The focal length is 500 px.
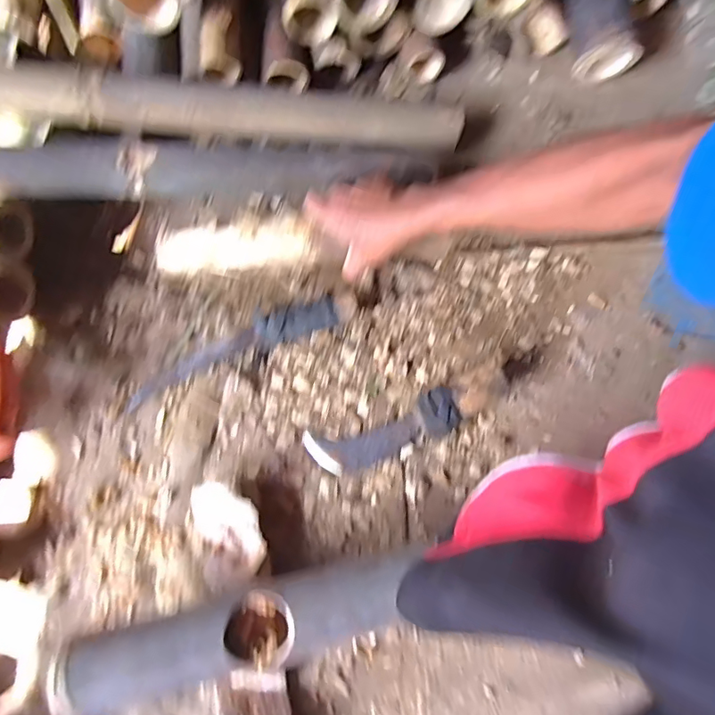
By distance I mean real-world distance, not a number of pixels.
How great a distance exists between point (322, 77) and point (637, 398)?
583 mm

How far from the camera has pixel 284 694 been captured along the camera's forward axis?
0.526 meters

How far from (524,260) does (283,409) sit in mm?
356

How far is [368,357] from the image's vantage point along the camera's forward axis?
24.11 inches

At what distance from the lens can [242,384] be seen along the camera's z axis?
0.601 meters

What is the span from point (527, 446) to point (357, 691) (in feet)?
1.089

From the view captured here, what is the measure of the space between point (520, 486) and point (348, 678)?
1.299 ft

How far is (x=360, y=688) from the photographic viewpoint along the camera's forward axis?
1.791 ft

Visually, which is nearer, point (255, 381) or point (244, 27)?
point (255, 381)

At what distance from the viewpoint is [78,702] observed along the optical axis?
427mm

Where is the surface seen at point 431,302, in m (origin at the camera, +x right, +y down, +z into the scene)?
(0.093, -0.069, 0.633)

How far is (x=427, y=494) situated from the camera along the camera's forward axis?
58.1cm

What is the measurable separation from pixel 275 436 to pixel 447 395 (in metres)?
0.210

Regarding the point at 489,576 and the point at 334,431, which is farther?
the point at 334,431

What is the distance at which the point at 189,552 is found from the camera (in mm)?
570

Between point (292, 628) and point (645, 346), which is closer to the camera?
point (292, 628)

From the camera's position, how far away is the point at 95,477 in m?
0.579

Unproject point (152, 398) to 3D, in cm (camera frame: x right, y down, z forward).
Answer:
(-24.9, 4.9, 60.7)

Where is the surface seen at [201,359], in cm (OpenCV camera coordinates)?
(-18.7, 0.3, 60.2)

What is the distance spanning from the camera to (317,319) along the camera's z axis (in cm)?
60.0

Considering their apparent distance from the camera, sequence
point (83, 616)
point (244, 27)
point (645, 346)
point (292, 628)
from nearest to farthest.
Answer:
1. point (292, 628)
2. point (83, 616)
3. point (645, 346)
4. point (244, 27)

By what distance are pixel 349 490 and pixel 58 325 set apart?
16.25 inches

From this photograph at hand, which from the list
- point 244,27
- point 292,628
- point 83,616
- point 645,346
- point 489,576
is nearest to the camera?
point 489,576
